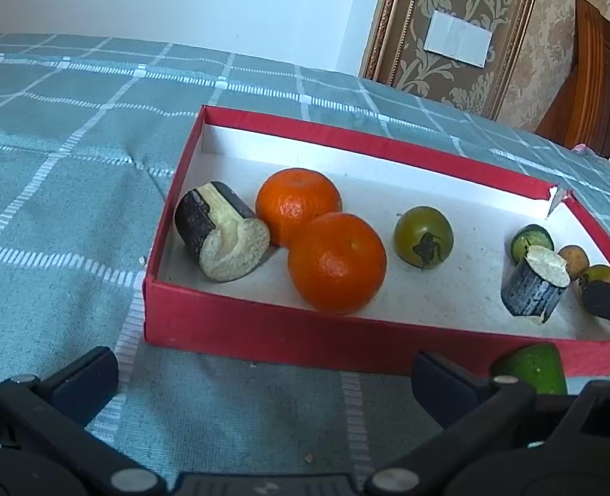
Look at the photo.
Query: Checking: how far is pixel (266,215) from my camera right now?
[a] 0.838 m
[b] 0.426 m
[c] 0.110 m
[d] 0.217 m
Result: d
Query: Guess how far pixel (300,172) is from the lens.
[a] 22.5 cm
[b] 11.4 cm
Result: a
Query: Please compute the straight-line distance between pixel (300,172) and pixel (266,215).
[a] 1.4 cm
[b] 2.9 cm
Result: b
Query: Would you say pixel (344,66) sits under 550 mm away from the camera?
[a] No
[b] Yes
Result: a
